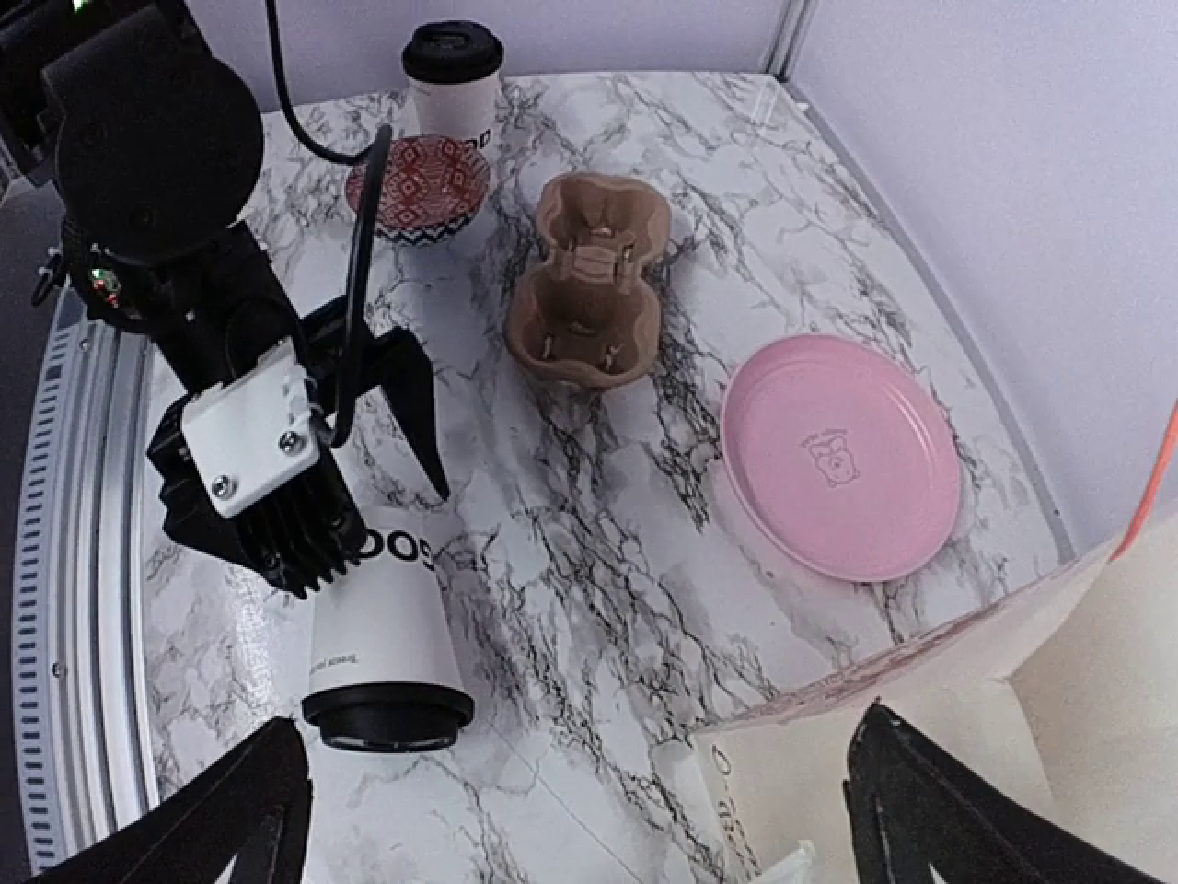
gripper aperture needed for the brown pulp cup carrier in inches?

3.5 inches

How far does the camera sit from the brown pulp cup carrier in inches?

18.6 inches

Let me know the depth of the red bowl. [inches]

20.3 inches

